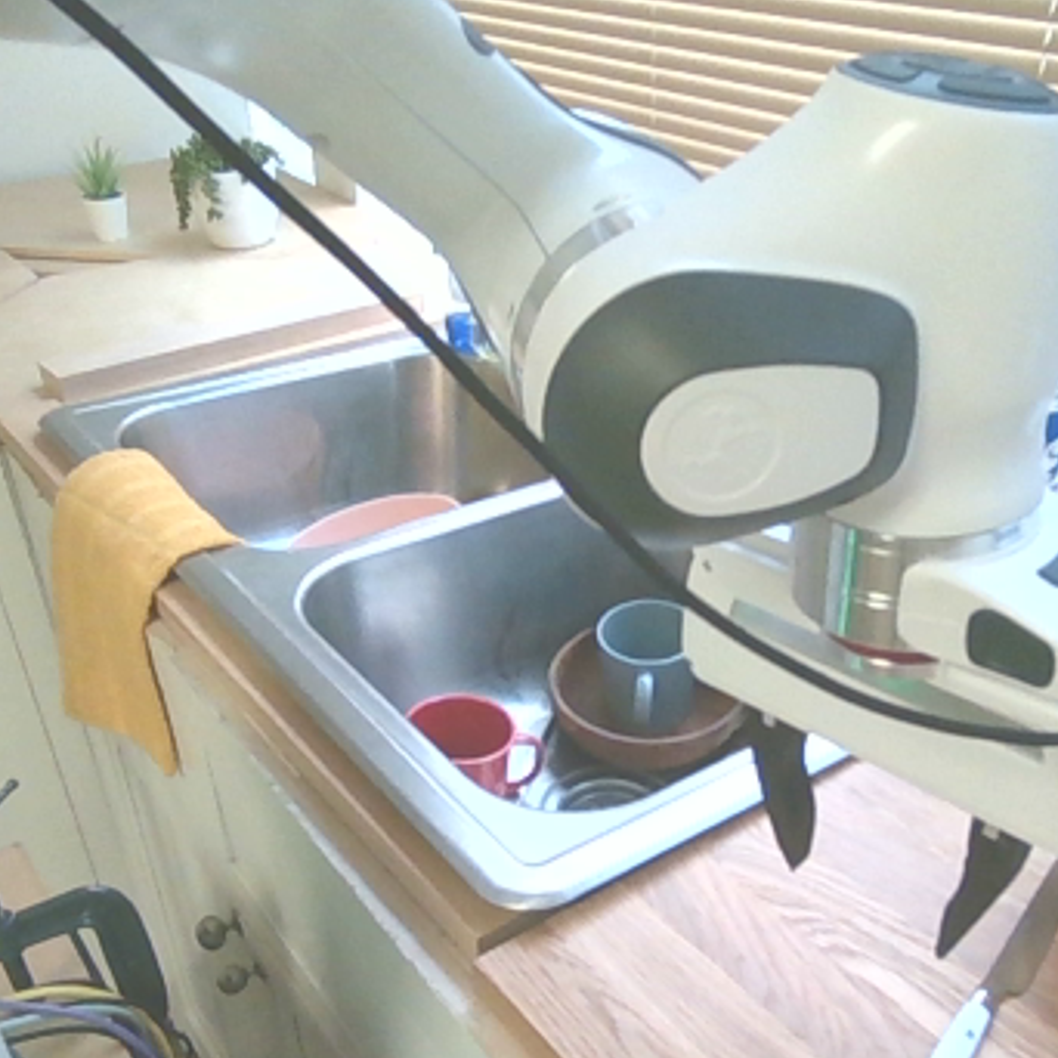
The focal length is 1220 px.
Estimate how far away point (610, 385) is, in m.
0.333
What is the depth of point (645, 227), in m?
0.346
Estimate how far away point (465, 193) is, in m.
0.408
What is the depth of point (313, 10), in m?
0.354
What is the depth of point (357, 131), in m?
0.383
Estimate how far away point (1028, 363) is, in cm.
36.2
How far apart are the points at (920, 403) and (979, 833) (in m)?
0.190
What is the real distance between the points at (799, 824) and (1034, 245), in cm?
29.0
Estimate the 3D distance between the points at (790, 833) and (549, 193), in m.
0.299
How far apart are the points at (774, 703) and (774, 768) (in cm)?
4.4
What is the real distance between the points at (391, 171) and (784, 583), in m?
0.204
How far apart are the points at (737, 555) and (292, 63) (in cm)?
23.3
